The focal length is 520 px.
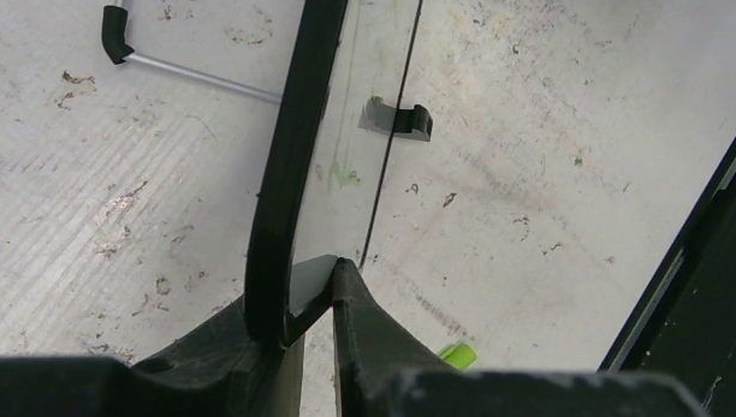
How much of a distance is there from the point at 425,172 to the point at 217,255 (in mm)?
126

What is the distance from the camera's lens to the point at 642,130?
0.361 metres

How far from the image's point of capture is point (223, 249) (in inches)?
10.42

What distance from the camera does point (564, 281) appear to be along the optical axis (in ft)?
1.119

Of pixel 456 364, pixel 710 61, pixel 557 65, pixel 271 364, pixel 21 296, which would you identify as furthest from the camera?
pixel 710 61

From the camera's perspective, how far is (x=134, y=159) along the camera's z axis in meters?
0.249

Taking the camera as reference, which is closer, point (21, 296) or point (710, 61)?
point (21, 296)

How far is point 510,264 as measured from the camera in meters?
0.327

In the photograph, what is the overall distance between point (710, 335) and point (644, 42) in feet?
0.693

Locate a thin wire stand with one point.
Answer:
(174, 71)

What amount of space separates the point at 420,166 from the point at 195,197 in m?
0.127

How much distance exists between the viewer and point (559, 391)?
0.110ft

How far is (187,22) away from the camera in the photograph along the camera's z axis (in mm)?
256

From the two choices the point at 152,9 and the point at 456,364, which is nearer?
the point at 152,9

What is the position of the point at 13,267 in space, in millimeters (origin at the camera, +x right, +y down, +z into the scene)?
(-166, 28, 231)

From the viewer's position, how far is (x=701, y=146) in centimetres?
37.9

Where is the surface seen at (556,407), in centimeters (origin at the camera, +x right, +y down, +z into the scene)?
(1.2, 1.2, 3.3)

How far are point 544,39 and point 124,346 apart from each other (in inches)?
11.83
